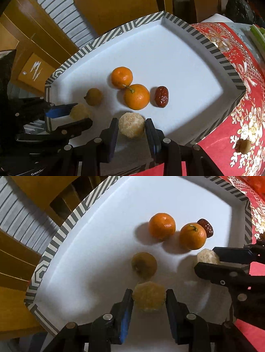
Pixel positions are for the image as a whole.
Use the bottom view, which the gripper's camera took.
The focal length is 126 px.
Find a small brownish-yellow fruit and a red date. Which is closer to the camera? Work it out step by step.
Small brownish-yellow fruit: at (144, 265), depth: about 12.3 cm
Red date: at (207, 227), depth: about 15.5 cm
Compare the depths: 12.3 < 15.5
Answer: small brownish-yellow fruit
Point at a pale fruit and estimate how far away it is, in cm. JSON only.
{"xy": [207, 256], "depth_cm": 13.6}
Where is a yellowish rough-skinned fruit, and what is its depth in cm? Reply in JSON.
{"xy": [148, 299], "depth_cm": 10.8}
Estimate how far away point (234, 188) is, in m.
0.17
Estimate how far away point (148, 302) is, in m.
0.11
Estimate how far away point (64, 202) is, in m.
0.45
